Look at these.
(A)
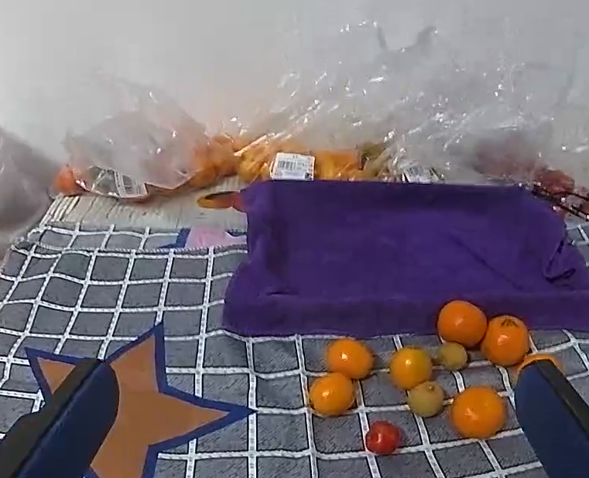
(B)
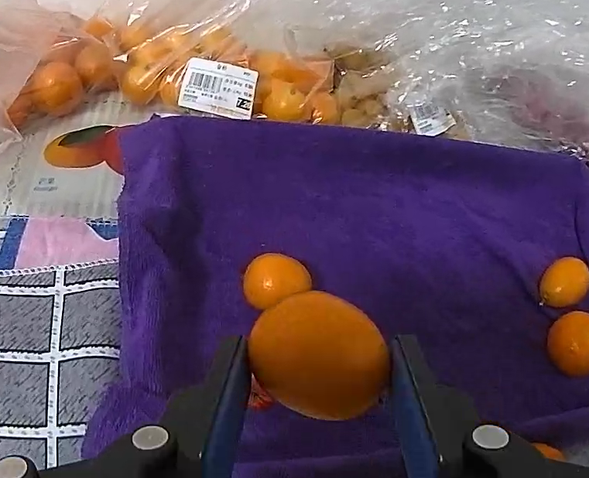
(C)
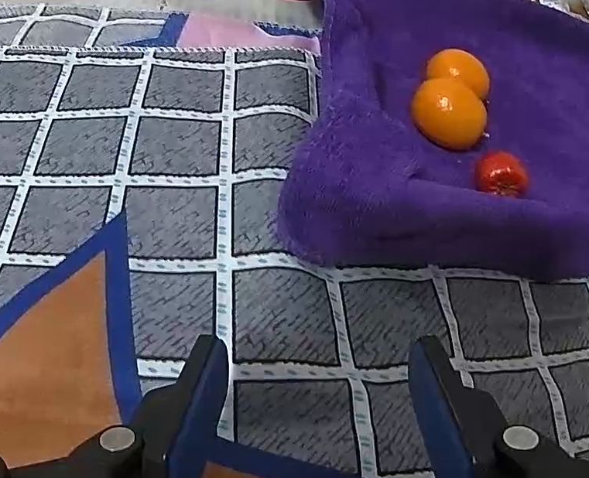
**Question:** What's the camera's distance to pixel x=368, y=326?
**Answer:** About 16.2 cm.

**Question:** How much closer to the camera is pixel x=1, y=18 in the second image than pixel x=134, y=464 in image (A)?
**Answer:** 8.1 cm.

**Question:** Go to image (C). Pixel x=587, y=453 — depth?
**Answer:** About 14.4 cm.

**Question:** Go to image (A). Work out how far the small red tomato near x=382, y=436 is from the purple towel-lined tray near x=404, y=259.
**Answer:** About 22.5 cm.

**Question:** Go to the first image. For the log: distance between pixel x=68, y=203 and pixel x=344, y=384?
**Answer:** About 43.1 cm.

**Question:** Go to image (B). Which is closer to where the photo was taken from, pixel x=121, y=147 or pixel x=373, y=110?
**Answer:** Pixel x=121, y=147.

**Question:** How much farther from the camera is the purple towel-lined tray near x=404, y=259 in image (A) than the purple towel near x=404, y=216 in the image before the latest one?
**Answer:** 17.9 cm.

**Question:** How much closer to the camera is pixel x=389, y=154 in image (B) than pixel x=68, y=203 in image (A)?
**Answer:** 25.7 cm.

